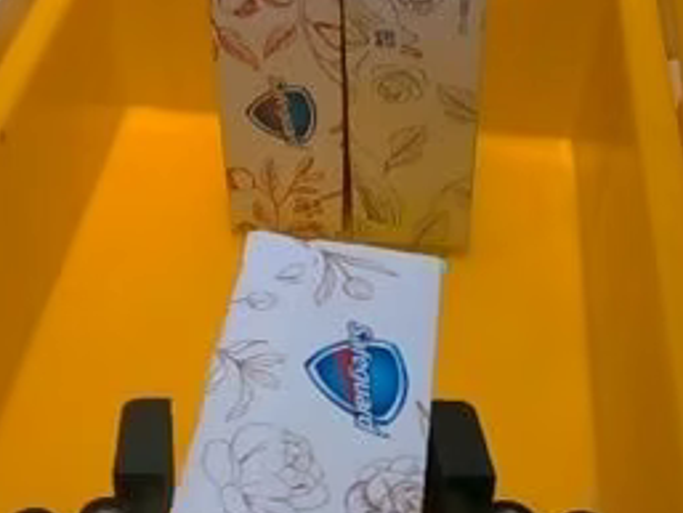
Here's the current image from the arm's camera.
Of pixel (259, 293) and pixel (243, 184), the one farther from the camera is pixel (243, 184).
From where the picture was taken, pixel (609, 386) is about 275 millimetres away.
Pixel (418, 307) has a depth from the camera of 171 millimetres.
The image puts pixel (391, 203) at a depth of 309 millimetres.
The camera sees pixel (9, 65) at a depth of 279 millimetres.
